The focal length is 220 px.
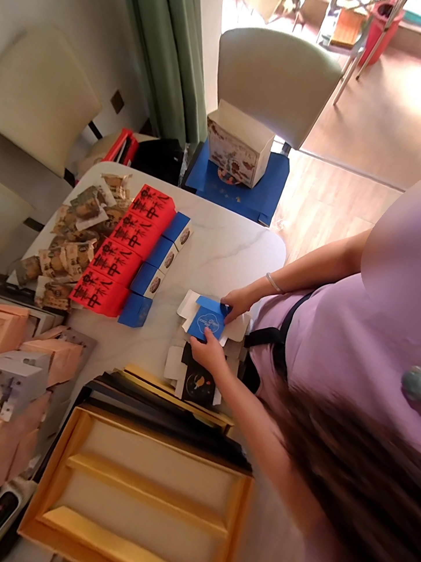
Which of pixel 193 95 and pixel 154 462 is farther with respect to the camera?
pixel 193 95

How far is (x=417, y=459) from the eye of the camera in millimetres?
152

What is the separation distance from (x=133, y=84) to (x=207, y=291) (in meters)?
1.383

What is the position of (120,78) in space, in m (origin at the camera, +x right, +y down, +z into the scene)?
(-0.506, -1.138, 1.244)

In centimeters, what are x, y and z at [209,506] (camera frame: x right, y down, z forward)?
(-0.1, 46.3, 45.5)

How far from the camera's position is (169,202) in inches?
22.86

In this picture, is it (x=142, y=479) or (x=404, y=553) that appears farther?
(x=142, y=479)

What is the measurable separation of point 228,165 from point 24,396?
1.032 meters

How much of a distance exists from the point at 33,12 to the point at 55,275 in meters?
1.311

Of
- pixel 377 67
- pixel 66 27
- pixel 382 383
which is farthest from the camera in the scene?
pixel 377 67

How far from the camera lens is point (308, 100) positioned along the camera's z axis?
85.8 cm

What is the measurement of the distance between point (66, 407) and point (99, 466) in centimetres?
24.6

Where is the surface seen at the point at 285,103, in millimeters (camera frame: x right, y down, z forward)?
(310, -735, 915)

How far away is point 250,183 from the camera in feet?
3.265

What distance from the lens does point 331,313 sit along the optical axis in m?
0.272

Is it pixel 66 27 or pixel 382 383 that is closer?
pixel 382 383

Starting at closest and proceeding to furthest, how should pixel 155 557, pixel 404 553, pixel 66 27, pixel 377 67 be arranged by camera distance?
pixel 404 553
pixel 155 557
pixel 66 27
pixel 377 67

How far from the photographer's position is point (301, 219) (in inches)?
57.24

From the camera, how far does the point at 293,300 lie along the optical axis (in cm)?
45.8

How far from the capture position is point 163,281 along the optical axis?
26.97 inches

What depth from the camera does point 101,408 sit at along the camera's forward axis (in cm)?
47.9

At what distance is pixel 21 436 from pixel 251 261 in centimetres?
70.3

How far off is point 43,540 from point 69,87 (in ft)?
4.634
